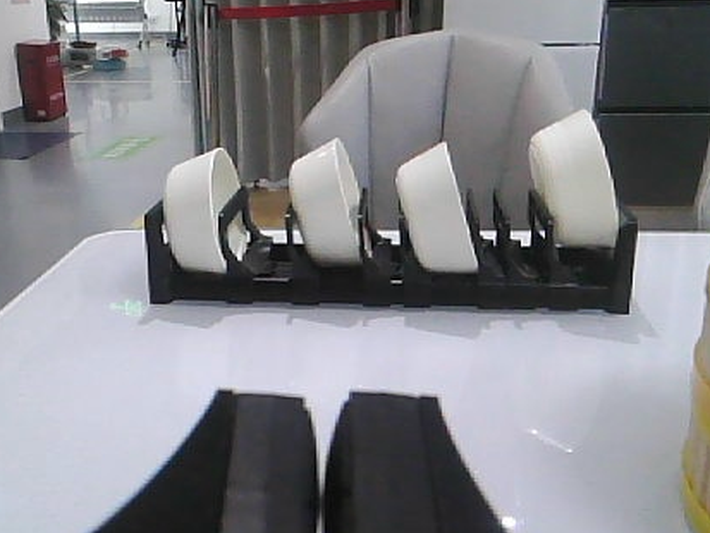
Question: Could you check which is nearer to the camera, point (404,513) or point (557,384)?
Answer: Point (404,513) is nearer.

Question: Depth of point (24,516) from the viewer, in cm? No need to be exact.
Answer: Somewhere near 44 centimeters.

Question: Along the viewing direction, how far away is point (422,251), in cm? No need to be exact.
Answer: Its depth is about 70 centimeters.

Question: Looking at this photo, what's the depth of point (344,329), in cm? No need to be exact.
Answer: Looks like 68 centimeters.

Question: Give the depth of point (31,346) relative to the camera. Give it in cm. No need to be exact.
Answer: Around 64 centimeters.

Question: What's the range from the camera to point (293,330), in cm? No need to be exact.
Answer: Maybe 67 centimeters.

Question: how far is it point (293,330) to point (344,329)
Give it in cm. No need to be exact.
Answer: That's roughly 4 centimeters.

